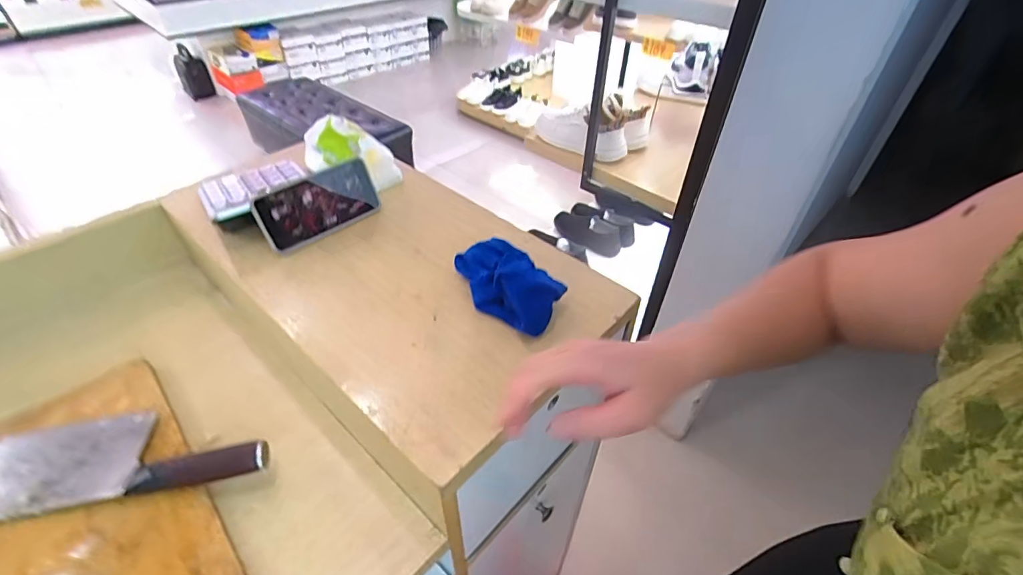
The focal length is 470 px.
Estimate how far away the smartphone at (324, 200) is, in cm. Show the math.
Opposite edges: (261, 230), (372, 183)
Real size across the view ~ 15.1 cm
Size in the image = sqrt((372 - 261)**2 + (230 - 183)**2) = 121 px
Depth = focal length * real size / size in the image = 470 * 15.1 / 121 = 58.7 cm
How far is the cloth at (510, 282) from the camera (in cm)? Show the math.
Opposite edges: (454, 257), (553, 309)
Real size across the view ~ 11.9 cm
Size in the image = sqrt((553 - 454)**2 + (309 - 257)**2) = 112 px
Depth = focal length * real size / size in the image = 470 * 11.9 / 112 = 49.9 cm
